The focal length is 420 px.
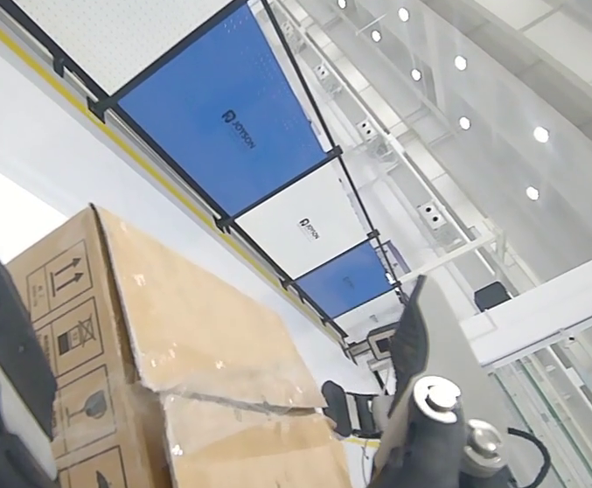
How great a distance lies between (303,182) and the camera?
11.401ft

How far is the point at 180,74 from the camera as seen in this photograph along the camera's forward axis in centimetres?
241.9

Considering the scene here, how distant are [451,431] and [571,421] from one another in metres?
7.967

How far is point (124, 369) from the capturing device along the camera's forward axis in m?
0.184

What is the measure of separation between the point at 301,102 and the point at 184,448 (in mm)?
2915

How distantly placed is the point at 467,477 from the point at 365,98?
7.769 m

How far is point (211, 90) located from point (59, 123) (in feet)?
3.268

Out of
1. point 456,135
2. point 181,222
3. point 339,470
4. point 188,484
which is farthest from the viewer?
point 456,135

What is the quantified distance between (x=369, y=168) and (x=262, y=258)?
377.5 centimetres

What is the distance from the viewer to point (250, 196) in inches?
133.40

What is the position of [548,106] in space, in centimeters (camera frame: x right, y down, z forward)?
(311.0, -171.2, 581.0)

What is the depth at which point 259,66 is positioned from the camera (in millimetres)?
2587

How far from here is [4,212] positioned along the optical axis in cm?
37.8

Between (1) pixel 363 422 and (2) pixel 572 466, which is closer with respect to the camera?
(1) pixel 363 422

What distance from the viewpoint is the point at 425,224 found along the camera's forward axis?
23.139 ft

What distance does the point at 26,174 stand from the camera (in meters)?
1.459

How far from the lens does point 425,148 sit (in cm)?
731.6

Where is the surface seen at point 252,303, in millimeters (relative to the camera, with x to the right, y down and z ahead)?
(-44, 60, 425)

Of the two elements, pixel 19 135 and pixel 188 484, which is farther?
pixel 19 135

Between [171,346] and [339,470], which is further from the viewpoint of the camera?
[339,470]

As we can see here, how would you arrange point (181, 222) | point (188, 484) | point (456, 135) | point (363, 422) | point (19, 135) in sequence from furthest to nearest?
1. point (456, 135)
2. point (181, 222)
3. point (19, 135)
4. point (363, 422)
5. point (188, 484)

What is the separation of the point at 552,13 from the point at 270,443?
21.783 feet

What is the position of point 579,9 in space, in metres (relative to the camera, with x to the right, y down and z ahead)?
(3.150, -2.627, 5.162)
